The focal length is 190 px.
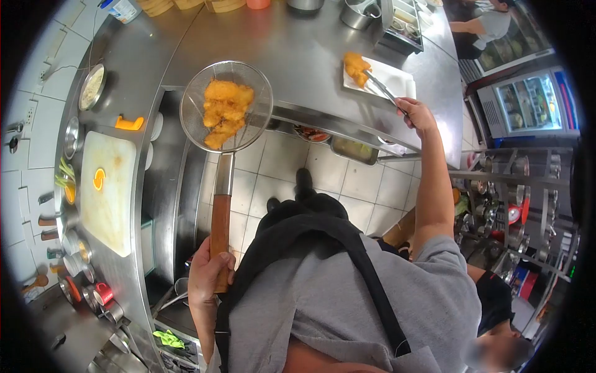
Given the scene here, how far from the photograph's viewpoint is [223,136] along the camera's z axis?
42.6 centimetres

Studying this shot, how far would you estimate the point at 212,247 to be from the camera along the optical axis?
32.5 centimetres

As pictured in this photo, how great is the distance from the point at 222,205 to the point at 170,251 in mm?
754

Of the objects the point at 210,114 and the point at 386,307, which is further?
the point at 210,114

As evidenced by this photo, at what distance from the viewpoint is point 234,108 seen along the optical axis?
421 mm

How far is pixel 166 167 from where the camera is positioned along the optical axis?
0.785 meters

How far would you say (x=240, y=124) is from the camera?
1.427ft

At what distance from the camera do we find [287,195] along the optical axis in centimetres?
133.7

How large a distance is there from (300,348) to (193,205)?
1.139 m

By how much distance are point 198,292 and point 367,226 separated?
4.412 ft

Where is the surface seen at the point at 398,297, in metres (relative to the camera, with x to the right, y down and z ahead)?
(0.113, 0.122, 0.159)

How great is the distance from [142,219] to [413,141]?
1230 millimetres

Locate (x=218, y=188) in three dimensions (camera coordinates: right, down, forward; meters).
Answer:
(-0.161, 0.007, 0.387)

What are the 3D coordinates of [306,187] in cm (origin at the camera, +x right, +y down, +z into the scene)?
(7.8, 1.5, 125.0)

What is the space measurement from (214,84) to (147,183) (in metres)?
0.718

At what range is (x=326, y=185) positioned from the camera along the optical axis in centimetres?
133.6

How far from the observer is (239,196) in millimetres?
1328

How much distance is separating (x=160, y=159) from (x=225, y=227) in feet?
2.304

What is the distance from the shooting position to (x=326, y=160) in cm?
132.5
